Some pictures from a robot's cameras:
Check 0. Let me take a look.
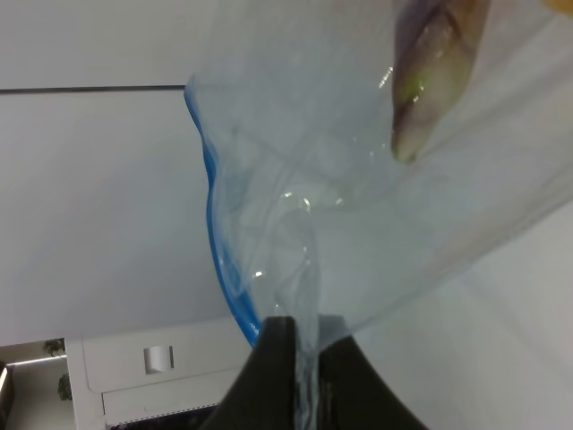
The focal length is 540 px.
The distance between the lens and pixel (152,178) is 67.9 centimeters.
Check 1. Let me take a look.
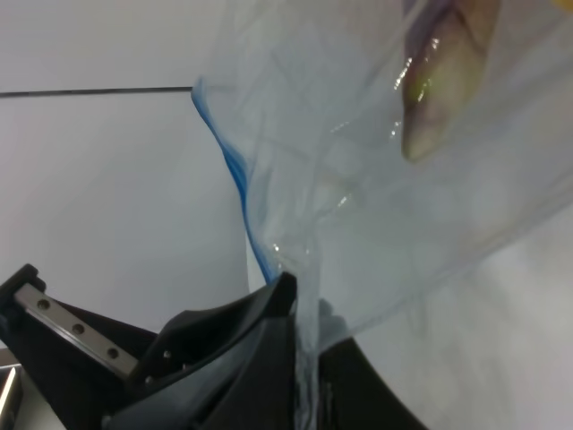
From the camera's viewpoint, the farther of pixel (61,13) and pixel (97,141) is pixel (97,141).
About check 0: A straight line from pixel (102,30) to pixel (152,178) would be 18.5 centimeters long.
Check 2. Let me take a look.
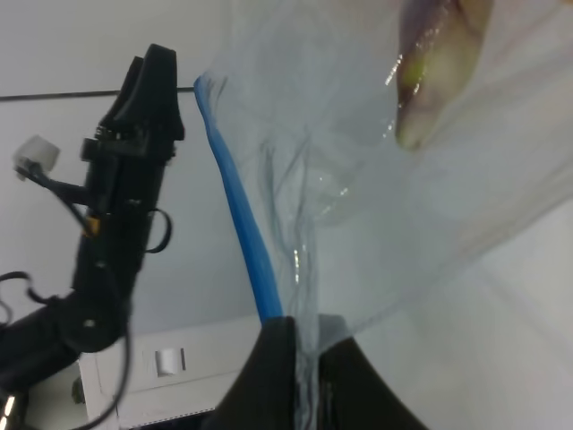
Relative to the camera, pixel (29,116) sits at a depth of 65.0 centimeters.
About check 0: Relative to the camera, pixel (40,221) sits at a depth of 67.5 centimeters.
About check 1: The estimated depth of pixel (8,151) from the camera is 62.8 centimeters.
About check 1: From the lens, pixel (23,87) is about 58.4 centimeters away.
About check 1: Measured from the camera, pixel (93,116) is 62.6 centimeters away.
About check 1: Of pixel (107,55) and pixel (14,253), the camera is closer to pixel (107,55).
